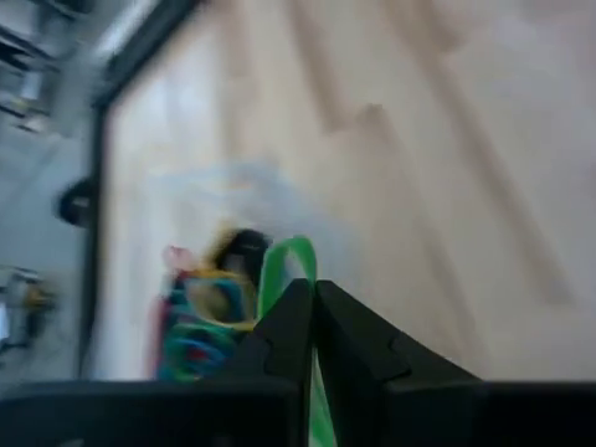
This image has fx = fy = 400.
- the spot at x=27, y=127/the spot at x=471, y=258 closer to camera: spot at x=471, y=258
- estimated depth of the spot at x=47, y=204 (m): 3.049
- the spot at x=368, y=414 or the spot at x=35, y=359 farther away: spot at x=35, y=359
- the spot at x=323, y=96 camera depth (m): 0.301
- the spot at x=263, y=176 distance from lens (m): 0.318
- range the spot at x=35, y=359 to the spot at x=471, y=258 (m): 3.026
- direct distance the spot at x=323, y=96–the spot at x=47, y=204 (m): 3.395
